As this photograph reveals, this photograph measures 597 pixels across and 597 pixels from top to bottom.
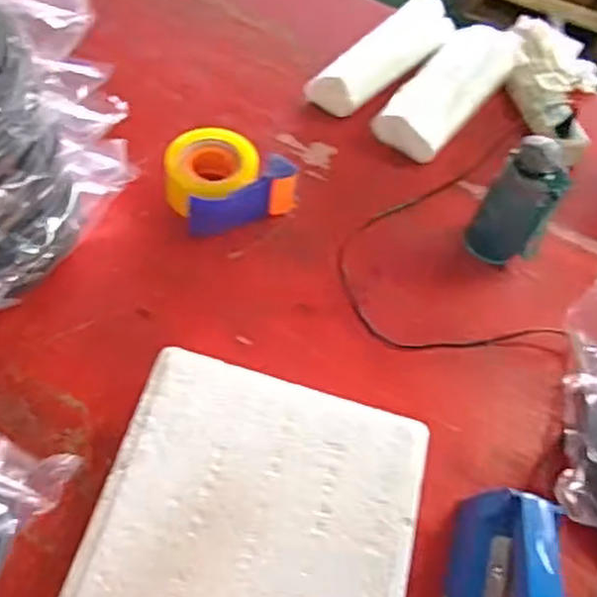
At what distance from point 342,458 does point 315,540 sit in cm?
8.1

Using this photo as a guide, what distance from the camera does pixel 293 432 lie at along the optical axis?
68.5cm

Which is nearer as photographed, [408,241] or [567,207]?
[408,241]

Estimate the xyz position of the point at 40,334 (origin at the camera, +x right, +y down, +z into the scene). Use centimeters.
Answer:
(-29.4, 4.1, 76.0)

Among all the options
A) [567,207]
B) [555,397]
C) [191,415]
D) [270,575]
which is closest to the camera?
[270,575]

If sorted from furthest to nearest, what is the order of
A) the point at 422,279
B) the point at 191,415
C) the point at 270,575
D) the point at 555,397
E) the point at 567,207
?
the point at 567,207, the point at 422,279, the point at 555,397, the point at 191,415, the point at 270,575

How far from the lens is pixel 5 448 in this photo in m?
0.676

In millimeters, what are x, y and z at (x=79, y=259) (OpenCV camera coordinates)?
(-266, -47, 816)

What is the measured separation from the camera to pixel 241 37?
1.121 metres

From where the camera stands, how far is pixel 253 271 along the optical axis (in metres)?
0.854

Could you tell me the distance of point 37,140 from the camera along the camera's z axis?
703mm

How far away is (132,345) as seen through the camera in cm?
77.2

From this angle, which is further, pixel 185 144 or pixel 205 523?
pixel 185 144

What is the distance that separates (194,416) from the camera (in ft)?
2.225

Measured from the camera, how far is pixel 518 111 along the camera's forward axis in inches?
41.19

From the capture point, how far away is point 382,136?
38.76 inches

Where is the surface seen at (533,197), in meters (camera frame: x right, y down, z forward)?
(0.260, -0.115, 0.835)

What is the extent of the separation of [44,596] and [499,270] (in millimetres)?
642

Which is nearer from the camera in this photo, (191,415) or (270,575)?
(270,575)

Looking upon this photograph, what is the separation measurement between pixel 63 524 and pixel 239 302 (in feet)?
1.037

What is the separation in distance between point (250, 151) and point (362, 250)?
0.189 metres

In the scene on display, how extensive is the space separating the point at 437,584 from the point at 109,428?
1.161 ft

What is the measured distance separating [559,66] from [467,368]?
1.826 ft
